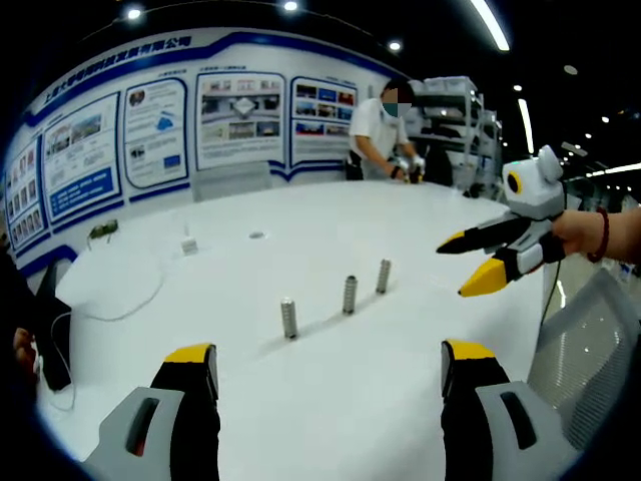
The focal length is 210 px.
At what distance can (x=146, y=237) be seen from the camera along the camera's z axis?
0.50 metres

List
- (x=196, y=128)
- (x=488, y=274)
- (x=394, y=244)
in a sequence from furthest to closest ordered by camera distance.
(x=196, y=128) > (x=394, y=244) > (x=488, y=274)

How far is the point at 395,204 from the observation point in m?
0.83

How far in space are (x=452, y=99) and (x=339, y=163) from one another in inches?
67.01

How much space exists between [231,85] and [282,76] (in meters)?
0.57

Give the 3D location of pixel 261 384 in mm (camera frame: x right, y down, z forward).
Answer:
(-65, 142, 178)

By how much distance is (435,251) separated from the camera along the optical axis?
45.5 centimetres

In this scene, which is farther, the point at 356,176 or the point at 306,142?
the point at 306,142

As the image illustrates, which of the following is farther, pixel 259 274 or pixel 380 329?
pixel 259 274

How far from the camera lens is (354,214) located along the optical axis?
0.68m

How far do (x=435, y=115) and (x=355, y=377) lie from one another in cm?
428.1

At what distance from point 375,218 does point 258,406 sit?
596mm

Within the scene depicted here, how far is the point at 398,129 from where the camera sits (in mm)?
1443

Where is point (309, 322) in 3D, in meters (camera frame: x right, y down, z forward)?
(-0.020, 0.100, 0.266)

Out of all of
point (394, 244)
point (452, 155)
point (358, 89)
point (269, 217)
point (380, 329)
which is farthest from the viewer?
point (452, 155)

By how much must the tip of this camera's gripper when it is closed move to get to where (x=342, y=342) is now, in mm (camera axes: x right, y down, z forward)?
(16, 57, 120)

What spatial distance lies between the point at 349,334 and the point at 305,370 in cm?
7.3

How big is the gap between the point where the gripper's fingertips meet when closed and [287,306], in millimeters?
110

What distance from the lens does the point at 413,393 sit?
6.51 inches

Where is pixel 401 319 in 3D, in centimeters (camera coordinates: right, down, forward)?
(10.4, 10.1, 26.8)

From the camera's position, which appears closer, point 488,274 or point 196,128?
point 488,274

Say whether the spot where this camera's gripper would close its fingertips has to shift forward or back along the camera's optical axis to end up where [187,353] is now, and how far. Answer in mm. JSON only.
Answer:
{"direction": "back", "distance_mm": 40}

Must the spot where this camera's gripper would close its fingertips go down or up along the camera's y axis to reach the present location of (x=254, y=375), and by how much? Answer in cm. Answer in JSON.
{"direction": "down", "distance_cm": 7.9}

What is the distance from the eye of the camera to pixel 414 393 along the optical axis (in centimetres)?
16.5

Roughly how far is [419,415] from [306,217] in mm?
579

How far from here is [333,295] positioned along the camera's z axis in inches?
12.52

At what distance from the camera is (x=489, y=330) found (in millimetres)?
224
